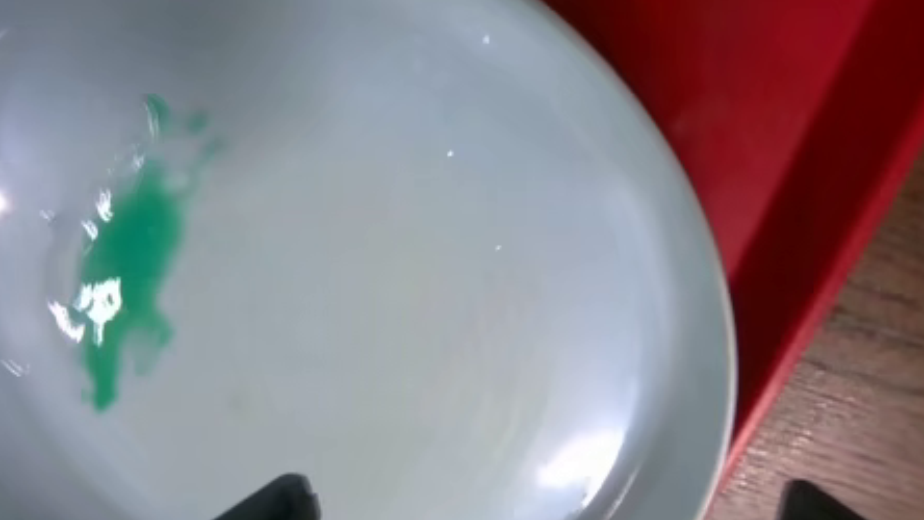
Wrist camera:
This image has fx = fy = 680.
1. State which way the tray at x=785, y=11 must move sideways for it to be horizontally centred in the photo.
left
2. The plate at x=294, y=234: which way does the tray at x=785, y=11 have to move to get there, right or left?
left
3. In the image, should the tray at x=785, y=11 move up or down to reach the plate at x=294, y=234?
down
